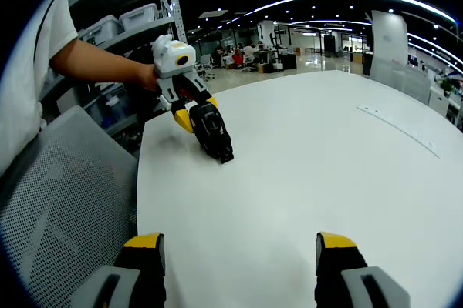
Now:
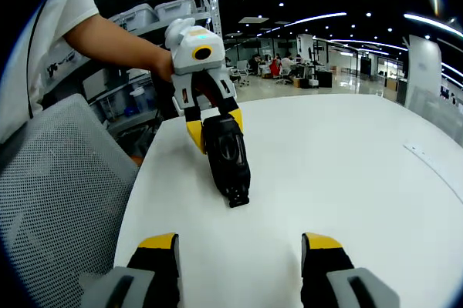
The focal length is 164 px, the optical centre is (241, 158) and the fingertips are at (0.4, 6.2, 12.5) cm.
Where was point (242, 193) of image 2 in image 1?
[228, 152]
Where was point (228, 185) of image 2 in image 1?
[214, 151]
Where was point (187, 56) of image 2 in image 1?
[171, 63]
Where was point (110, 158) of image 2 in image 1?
[113, 155]
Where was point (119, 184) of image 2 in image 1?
[125, 174]
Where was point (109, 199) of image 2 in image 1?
[119, 188]
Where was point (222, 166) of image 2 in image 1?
[209, 137]
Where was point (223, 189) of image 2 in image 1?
[213, 153]
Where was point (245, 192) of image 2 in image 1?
[230, 151]
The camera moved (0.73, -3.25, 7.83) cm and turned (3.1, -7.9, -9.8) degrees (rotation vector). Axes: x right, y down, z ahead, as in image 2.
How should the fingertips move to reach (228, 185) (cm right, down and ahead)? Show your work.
Match in image 1: (214, 151)
Lens distortion: small
With the camera's turn undone = (214, 151) rotated by (-3.1, 7.9, 9.8) degrees = (238, 157)
Parallax in y = 157 - 185 = -28 px
Pixels from centre = 157 - 158 = -1 px
Depth = (focal length * move down - pixels from centre * move ahead) / parallax = (164 * (-3.25) - (-1) * 7.83) / (-28) = (-533 - (-7.83)) / (-28) = -525.17 / (-28) = 18.8 cm
Right of the camera = (x - centre x) * depth / focal length = (228 - 241) * 18.8 / 164 = -1.5 cm
Down from the camera = (y - centre y) * depth / focal length = (185 - 158) * 18.8 / 164 = 3.1 cm
From the fingertips = (right, down, depth) - fingertips = (-1.5, 3.1, 18.8) - (0.4, 6.2, 12.5) = (-1.9, -3.1, 6.3) cm
Is that point where the fingertips would close? no
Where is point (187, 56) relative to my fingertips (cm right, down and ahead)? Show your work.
Match in image 1: (171, 63)
Lens distortion: too large to triangulate
Estimated depth ≈ 17.8 cm
Right of the camera ≈ -7.2 cm
Down from the camera ≈ -13.7 cm
From the fingertips = (right, down, depth) - fingertips = (-7.2, -13.7, 17.8) - (0.4, 6.2, 12.5) = (-7.6, -19.9, 5.3) cm
Is that point where the fingertips would close? no
